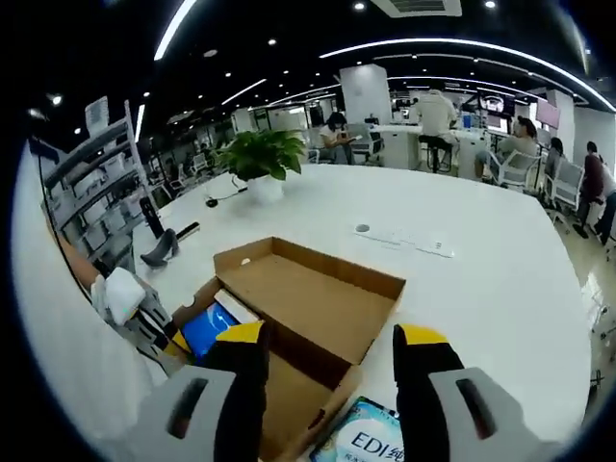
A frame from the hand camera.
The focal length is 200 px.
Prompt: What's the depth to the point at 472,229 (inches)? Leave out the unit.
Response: 11.8

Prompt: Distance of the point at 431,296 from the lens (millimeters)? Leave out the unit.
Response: 245

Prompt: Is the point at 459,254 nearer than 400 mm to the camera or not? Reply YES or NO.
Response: YES

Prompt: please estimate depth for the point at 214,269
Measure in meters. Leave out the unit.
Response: 0.342

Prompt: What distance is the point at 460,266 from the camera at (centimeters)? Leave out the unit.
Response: 26.3

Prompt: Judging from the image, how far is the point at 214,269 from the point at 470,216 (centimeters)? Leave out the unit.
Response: 50.5

